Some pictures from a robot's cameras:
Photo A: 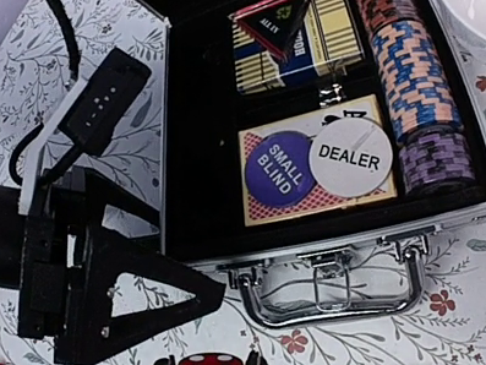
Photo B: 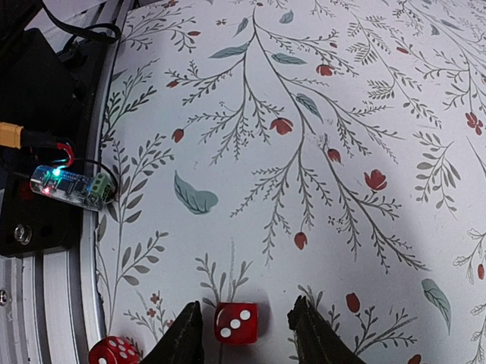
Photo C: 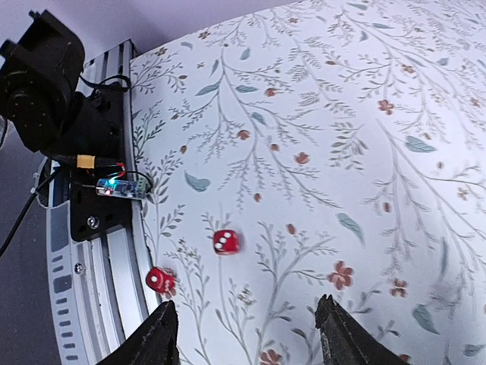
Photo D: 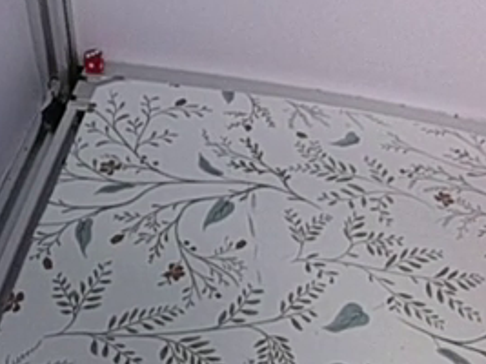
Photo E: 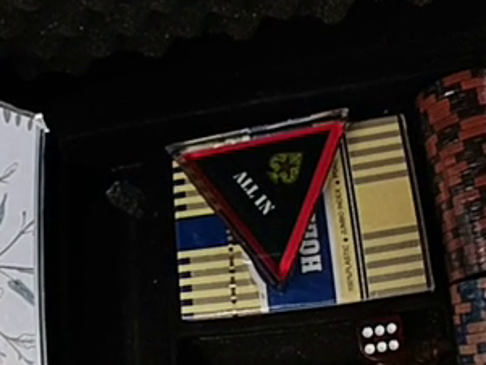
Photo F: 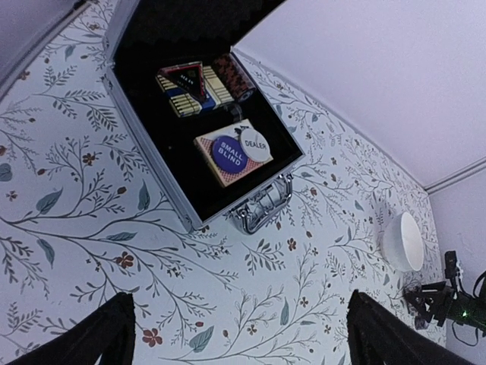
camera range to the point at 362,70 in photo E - 18.9 centimeters
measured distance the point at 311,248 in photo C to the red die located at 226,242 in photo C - 6.0 centimeters
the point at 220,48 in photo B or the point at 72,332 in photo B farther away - the point at 220,48 in photo B
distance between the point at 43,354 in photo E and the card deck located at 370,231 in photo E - 13.0 centimeters
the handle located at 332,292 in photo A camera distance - 23.6 centimeters
